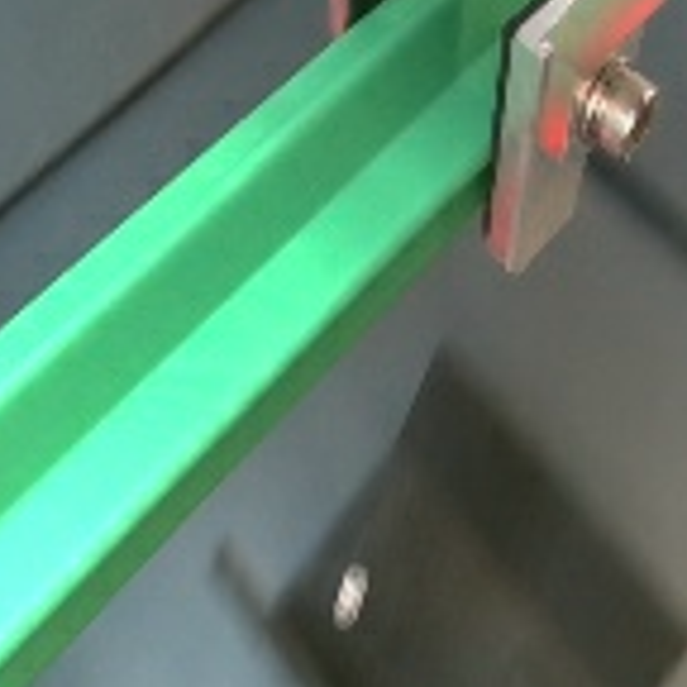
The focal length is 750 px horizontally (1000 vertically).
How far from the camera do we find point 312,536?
1.016ft

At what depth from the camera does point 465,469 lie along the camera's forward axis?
0.992 feet

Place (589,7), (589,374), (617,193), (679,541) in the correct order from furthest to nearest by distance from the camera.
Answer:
1. (617,193)
2. (589,374)
3. (679,541)
4. (589,7)

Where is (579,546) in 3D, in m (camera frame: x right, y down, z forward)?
(0.094, 0.061, 0.295)

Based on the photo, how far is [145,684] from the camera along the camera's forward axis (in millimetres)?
298

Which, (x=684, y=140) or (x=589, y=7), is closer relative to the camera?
(x=589, y=7)

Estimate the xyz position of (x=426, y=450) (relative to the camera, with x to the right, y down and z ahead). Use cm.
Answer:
(3.4, 3.3, 30.4)

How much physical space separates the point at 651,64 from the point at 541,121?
0.840ft

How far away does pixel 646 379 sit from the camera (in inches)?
12.45

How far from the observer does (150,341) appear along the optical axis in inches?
4.54

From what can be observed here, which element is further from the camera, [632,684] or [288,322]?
[632,684]

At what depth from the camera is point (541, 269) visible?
1.116 feet

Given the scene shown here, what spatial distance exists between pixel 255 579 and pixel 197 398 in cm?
20.3

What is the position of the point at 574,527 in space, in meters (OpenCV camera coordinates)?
(0.093, 0.056, 0.298)

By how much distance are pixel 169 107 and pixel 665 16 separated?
0.818 ft

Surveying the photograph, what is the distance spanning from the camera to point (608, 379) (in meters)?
0.32

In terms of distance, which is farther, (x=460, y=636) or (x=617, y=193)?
(x=617, y=193)

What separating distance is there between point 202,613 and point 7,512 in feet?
0.67

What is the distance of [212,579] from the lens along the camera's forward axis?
30.9 cm

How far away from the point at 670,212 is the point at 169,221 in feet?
0.93

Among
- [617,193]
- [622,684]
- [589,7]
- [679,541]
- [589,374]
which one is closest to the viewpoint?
[589,7]

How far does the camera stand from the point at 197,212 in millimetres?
114

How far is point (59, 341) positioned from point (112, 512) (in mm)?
19
